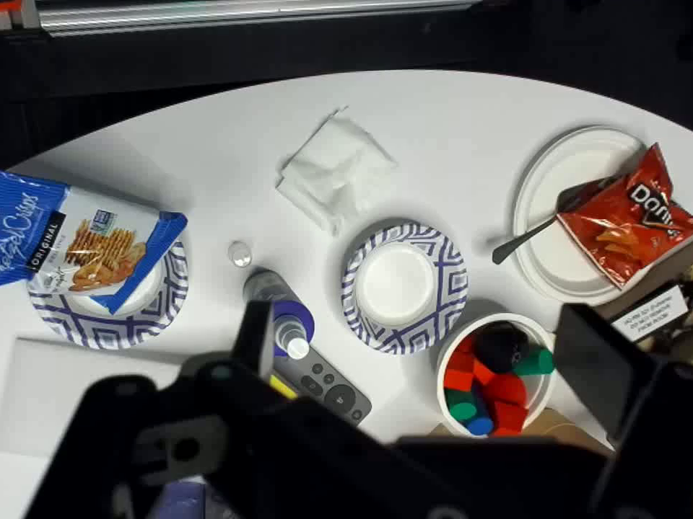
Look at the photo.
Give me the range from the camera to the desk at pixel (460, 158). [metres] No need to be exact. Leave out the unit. 0.62
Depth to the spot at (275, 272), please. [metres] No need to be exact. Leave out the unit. 0.59
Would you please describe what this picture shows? A white table seen from above holds snack bags, paper plates, a napkin, a bottle, a remote control and a bowl of colourful blocks, with dark gripper parts along the bottom edge.
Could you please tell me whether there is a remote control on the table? Yes, a dark grey remote control is lying on the table.
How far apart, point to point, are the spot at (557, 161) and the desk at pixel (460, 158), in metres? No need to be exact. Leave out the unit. 0.13
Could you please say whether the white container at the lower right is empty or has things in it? It has red, green, blue and black objects in it.
